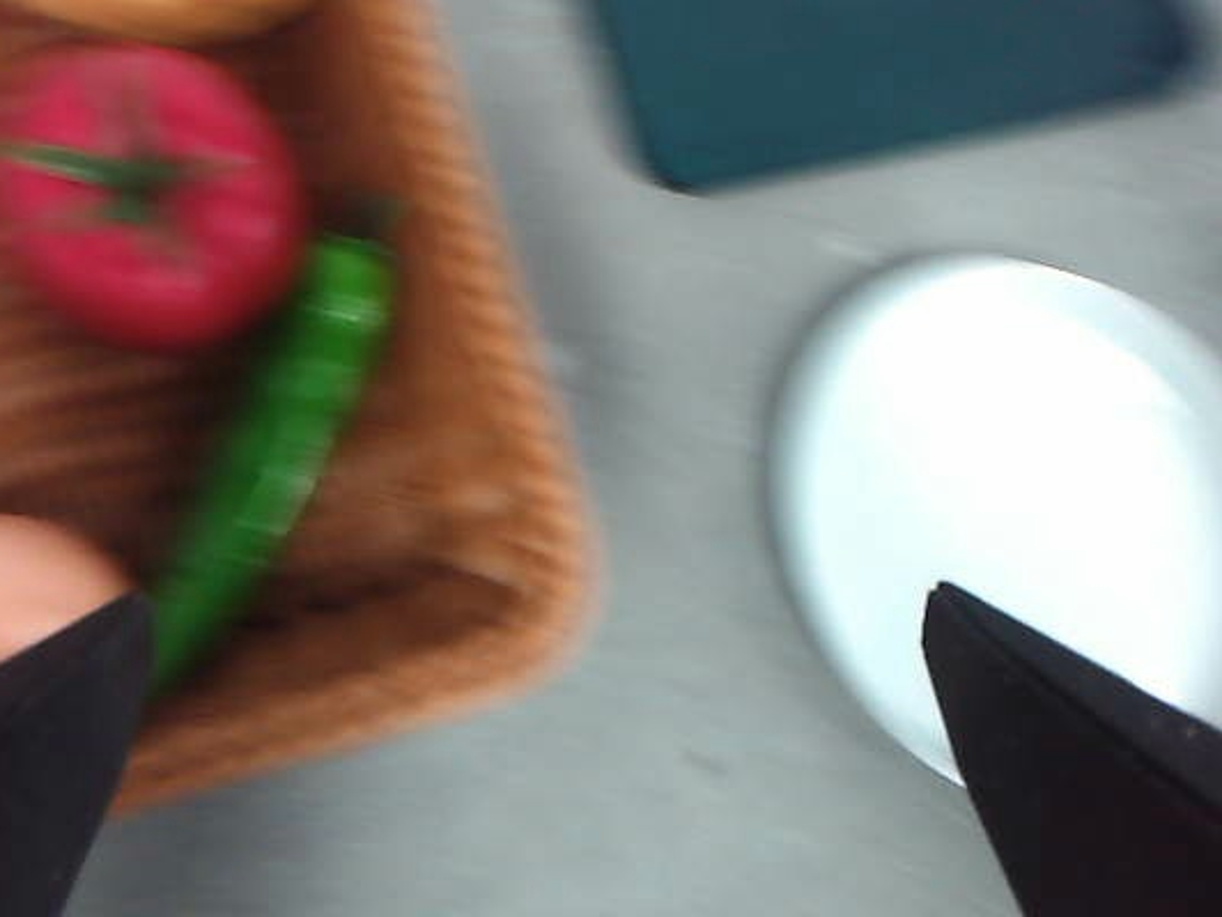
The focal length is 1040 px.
If you widened the canvas to add room next to the egg at [5, 591] on the side away from the green chili pepper at [272, 444], which edge would you extend, left or right?
A: right B: left
=> B: left
Suppose a robot drags the green chili pepper at [272, 444] a little to the left. Relative to the image, is that toward the centre or away from the centre?
A: away from the centre B: toward the centre
=> A: away from the centre
